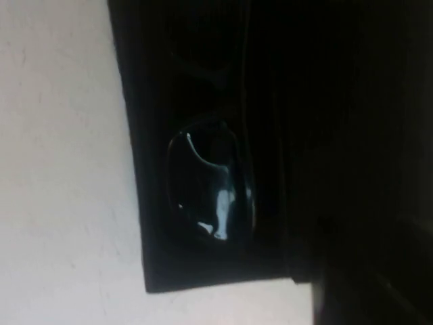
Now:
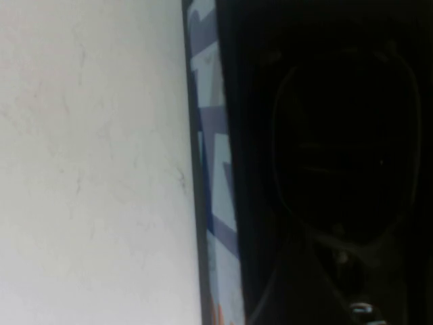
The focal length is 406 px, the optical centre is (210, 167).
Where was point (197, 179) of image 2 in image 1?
[119, 40]
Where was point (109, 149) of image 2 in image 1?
[42, 18]
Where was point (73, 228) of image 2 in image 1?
[17, 88]
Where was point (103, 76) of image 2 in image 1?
out of view
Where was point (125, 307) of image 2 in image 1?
[68, 153]
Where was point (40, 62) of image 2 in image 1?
out of view
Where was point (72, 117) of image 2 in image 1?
out of view
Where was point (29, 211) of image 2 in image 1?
out of view
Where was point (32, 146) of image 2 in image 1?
out of view
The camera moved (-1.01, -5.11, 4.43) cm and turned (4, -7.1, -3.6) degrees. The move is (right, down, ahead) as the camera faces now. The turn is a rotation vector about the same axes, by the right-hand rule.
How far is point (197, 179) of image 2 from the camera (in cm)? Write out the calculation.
In image 1: (119, 40)
Lens distortion: small
Corrected for the turn = (119, 40) rotated by (-4, 7.1, 3.6) degrees = (179, 69)
Parallax in y = 69 - 179 = -110 px
Pixels from centre = 69 - 167 = -98 px
Depth = (focal length · move down - pixels from centre · move ahead) / parallax = (406 · (-5.11) - (-98) · 4.43) / (-110) = (-2074.66 - (-434.14)) / (-110) = -1640.52 / (-110) = 14.9 cm
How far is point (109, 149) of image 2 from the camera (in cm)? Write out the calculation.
In image 1: (42, 18)
Lens distortion: small
Corrected for the turn = (42, 18) rotated by (-4, 7.1, 3.6) degrees = (109, 47)
Parallax in y = 47 - 149 = -102 px
Pixels from centre = 47 - 167 = -120 px
Depth = (focal length · move down - pixels from centre · move ahead) / parallax = (406 · (-5.11) - (-120) · 4.43) / (-102) = (-2074.66 - (-531.6)) / (-102) = -1543.06 / (-102) = 15.1 cm
